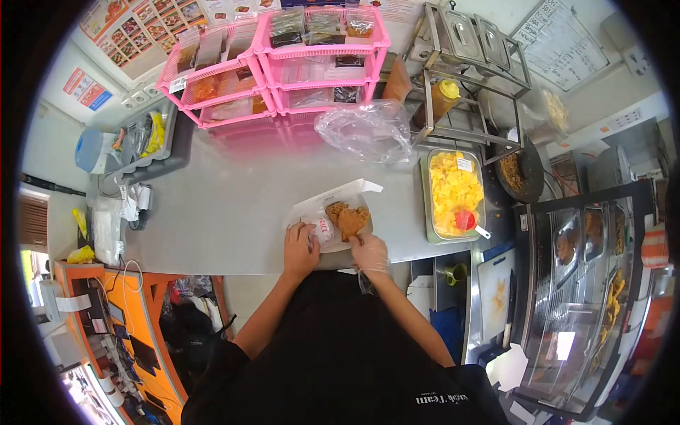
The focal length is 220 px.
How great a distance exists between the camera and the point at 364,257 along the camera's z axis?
1.606 feet

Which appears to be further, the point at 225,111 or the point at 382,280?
the point at 225,111

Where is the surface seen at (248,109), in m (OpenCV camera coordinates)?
(-0.369, -0.368, 0.642)

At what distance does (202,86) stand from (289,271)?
25.98 inches

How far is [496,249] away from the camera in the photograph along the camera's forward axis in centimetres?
69.4

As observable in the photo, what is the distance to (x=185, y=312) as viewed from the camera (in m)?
1.020

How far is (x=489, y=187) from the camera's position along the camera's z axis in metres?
0.745

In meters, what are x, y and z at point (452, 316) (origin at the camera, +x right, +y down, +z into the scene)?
(0.555, 0.576, 1.023)

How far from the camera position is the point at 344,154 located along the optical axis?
672 mm

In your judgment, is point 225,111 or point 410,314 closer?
point 410,314

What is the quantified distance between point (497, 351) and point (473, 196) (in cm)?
68.6

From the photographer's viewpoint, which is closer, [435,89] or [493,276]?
[435,89]

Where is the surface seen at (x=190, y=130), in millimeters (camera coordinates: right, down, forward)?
(-702, -357, 686)

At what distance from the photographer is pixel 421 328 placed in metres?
0.390

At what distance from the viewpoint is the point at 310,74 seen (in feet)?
1.774

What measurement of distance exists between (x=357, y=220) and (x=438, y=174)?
0.294 m

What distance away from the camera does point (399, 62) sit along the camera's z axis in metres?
0.517

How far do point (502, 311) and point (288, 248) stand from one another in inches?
33.54

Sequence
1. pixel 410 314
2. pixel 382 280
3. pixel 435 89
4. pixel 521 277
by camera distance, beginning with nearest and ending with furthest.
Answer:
pixel 410 314, pixel 382 280, pixel 435 89, pixel 521 277

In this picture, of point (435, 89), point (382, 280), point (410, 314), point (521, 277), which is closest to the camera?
point (410, 314)

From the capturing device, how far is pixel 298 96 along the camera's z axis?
26.90 inches

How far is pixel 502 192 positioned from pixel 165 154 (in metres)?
1.325

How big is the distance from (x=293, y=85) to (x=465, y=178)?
59.1 centimetres
